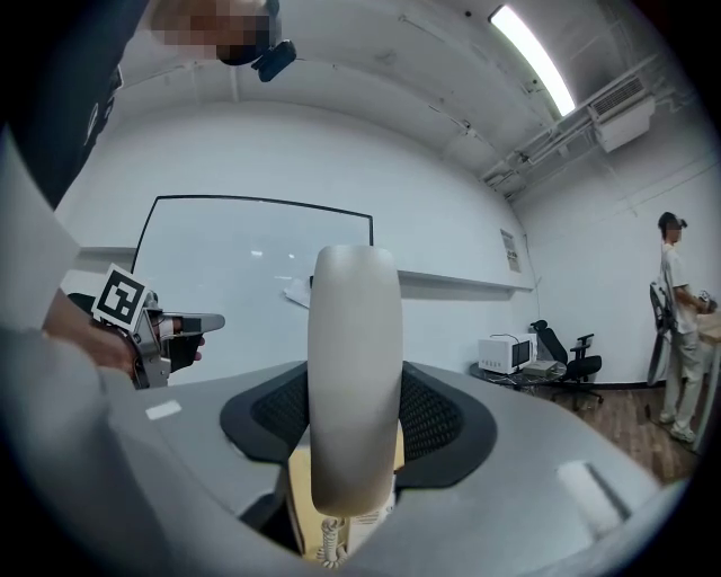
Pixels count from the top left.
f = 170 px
Euclidean distance the handset at 355,373 to the spot at 233,265	75.9 cm.
distance the spot at 339,237 to the spot at 377,167	90.6 cm.
viewer distance to the handset at 355,373	7.7 cm.
estimated depth of the spot at 377,167	125.2 cm.
